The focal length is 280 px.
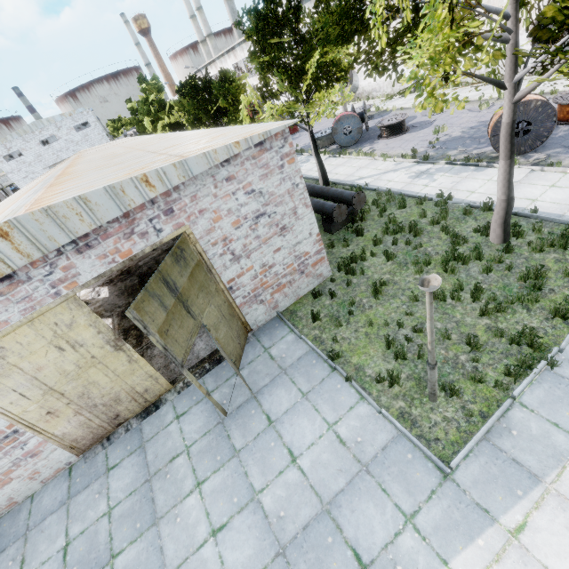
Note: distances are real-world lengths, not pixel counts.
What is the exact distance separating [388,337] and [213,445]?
5.09m

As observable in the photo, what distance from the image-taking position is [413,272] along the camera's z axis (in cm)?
890

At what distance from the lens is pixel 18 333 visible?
594 cm

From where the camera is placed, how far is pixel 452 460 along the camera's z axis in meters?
4.98

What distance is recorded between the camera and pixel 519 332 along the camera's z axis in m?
6.01

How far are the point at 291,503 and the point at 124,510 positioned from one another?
154 inches

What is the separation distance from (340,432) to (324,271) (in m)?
5.27

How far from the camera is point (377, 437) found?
227 inches

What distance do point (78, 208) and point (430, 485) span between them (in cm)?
817

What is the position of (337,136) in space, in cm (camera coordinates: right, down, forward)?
(372, -1041, 2000)

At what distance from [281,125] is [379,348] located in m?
6.05

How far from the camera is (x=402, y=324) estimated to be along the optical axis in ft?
24.3

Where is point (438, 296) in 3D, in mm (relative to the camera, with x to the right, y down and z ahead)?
(4115, 320, 7590)

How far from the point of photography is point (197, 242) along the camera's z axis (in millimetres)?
7168

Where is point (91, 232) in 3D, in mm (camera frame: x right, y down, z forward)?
(-4025, -1083, 5922)

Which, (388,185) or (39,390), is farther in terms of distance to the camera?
(388,185)

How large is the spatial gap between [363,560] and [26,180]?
242 feet

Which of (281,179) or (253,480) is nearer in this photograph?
(253,480)

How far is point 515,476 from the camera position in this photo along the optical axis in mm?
4660

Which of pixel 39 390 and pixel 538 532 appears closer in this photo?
pixel 538 532

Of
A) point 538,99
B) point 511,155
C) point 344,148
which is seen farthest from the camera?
point 344,148

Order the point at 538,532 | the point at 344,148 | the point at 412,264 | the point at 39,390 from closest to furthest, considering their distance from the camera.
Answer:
the point at 538,532
the point at 39,390
the point at 412,264
the point at 344,148

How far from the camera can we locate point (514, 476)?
466cm
